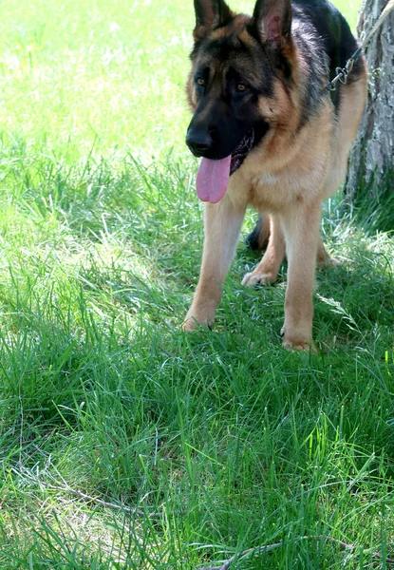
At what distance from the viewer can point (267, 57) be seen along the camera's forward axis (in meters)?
3.33

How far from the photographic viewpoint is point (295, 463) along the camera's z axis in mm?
2619

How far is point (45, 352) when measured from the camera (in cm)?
320

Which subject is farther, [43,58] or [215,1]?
[43,58]

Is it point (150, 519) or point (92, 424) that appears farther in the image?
point (92, 424)

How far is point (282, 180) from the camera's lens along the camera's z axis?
141 inches

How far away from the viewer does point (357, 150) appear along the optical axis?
5195 millimetres

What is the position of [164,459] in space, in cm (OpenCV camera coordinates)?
(-13, 69, 274)

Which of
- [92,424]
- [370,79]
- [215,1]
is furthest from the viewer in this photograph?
[370,79]

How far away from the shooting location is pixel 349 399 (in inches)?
119

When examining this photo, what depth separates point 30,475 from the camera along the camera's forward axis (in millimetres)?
2627

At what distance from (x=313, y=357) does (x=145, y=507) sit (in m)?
1.23

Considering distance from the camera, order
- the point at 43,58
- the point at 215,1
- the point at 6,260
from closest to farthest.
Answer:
the point at 215,1
the point at 6,260
the point at 43,58

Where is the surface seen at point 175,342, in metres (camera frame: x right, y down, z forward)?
(-0.11, 0.29, 3.51)

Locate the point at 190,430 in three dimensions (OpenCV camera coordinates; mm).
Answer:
(-27, 590, 2801)

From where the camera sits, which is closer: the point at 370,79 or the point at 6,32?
the point at 370,79

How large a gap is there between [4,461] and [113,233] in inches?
91.0

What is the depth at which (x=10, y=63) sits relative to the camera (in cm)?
750

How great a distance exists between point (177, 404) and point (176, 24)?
8172 mm

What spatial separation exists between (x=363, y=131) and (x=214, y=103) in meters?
2.21

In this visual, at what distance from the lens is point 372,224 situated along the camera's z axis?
493 centimetres

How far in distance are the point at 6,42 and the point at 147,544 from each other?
7273mm

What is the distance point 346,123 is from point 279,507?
8.86ft
